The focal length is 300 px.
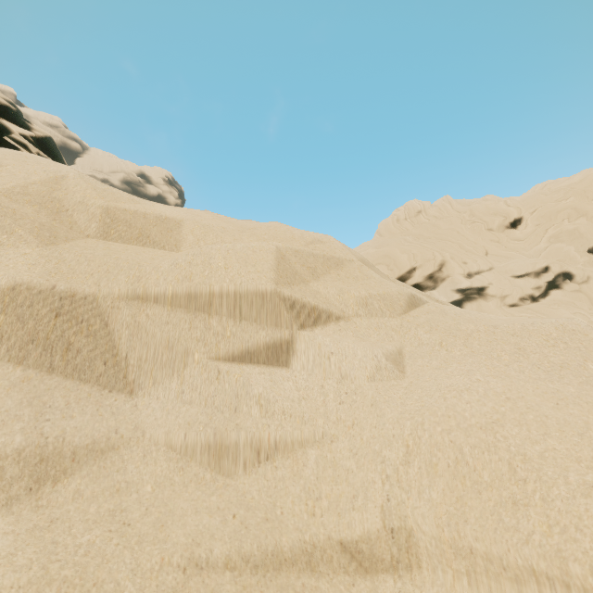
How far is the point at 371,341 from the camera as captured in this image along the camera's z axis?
110 centimetres

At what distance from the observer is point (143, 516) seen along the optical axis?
0.66 meters

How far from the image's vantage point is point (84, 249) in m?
1.17

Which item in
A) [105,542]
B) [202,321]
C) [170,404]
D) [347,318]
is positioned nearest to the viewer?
[105,542]

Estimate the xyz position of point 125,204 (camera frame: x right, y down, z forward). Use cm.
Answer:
(-89, -48, 154)

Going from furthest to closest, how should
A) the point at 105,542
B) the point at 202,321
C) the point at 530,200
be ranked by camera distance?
the point at 530,200
the point at 202,321
the point at 105,542

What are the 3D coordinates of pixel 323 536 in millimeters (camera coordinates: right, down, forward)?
(66, 575, 712)

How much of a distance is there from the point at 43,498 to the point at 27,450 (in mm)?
117

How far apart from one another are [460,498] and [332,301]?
757 millimetres

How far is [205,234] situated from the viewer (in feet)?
5.18

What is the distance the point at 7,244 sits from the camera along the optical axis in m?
1.09

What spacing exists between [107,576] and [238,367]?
53cm

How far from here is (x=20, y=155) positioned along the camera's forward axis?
1.83 m

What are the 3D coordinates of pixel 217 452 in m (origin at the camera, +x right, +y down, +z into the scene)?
(-0.22, 0.43, 0.81)

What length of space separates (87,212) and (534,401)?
6.09 feet

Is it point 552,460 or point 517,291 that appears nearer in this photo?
point 552,460

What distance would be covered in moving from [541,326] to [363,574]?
3.33 feet

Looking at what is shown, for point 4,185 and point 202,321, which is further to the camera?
point 4,185

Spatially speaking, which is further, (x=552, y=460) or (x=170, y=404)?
(x=170, y=404)

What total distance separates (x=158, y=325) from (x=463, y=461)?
94 cm

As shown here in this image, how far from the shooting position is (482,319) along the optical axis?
1.27m

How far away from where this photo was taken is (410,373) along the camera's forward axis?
3.24 feet

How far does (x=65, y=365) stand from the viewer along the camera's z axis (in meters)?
0.87
